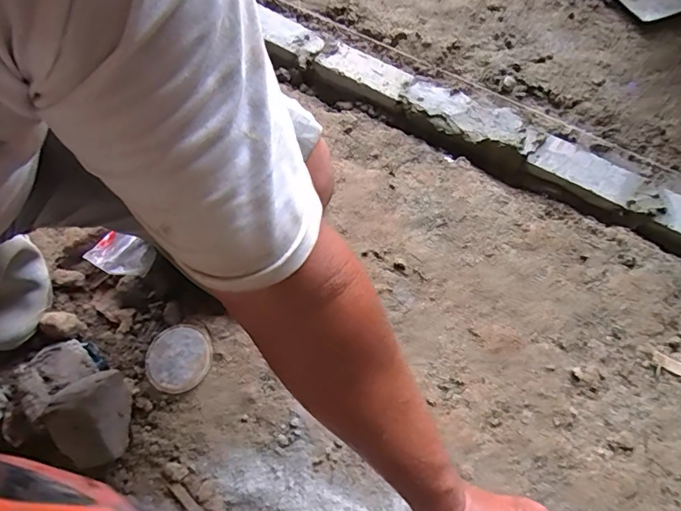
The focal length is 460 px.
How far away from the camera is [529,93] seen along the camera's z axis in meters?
0.94

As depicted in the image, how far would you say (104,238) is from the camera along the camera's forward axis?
2.304ft

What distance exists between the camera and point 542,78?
939mm

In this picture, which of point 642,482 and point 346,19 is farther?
point 346,19

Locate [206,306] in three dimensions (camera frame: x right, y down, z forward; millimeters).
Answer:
(-205, 78, 704)

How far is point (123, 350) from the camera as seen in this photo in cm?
68.4

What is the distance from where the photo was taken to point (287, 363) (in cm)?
32.1

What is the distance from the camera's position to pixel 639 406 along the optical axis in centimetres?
64.7

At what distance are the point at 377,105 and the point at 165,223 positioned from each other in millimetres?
740

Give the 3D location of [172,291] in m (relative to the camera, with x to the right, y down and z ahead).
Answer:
(-0.260, 0.056, 0.711)

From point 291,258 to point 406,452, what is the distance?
0.19 metres

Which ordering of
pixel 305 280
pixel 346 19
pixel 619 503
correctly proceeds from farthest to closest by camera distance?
pixel 346 19 → pixel 619 503 → pixel 305 280

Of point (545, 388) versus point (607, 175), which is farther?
point (607, 175)

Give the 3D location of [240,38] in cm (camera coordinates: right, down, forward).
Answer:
(-4.3, -9.4, 20.0)

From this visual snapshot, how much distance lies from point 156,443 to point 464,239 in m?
0.56

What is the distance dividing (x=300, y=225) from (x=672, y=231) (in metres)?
0.80

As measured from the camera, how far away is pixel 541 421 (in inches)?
24.79

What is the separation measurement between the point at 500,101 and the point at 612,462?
0.66 meters

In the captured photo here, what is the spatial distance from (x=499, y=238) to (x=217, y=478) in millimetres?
561

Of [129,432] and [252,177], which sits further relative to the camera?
[129,432]

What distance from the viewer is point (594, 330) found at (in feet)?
2.29

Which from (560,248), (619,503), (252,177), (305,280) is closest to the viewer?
(252,177)

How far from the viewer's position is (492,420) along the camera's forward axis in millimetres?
628
